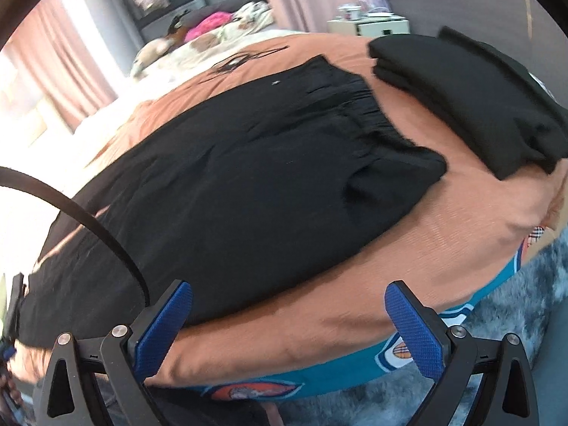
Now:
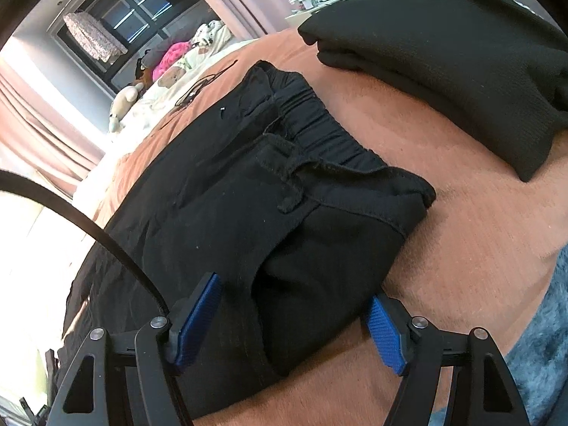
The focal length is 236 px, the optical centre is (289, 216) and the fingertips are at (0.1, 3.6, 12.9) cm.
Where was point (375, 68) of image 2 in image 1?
[419, 93]
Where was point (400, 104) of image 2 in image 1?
[430, 120]
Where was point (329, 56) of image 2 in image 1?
[385, 72]
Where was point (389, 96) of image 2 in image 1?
[424, 113]
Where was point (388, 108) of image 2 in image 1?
[422, 120]
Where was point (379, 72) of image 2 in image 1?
[420, 96]
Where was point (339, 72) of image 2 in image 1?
[388, 86]
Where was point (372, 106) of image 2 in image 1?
[411, 115]
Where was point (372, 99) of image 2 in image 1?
[411, 110]
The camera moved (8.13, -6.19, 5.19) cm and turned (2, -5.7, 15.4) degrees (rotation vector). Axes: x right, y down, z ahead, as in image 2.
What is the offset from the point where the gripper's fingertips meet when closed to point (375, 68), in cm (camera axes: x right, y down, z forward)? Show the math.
Same point in image 1: (419, 93)
Lens distortion: too large to triangulate
Depth by eye ≈ 14.9 cm
Right of the camera ≈ 6.7 cm
Down from the camera ≈ -11.6 cm
From the fingertips = (right, down, depth) − fingertips = (6.7, -11.6, 14.9) − (0.1, 3.6, 12.9) = (6.6, -15.2, 2.0) cm
Would closing now pinch that exact spot? no
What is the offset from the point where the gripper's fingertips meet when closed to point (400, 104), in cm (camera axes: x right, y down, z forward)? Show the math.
Same point in image 1: (430, 120)
Lens distortion: too large to triangulate
Depth by eye ≈ 14.1 cm
Right of the camera ≈ 8.0 cm
Down from the camera ≈ -8.0 cm
From the fingertips = (right, down, depth) − fingertips = (8.0, -8.0, 14.1) − (0.1, 3.6, 12.9) = (7.9, -11.6, 1.2) cm
Would closing now pinch that exact spot? no
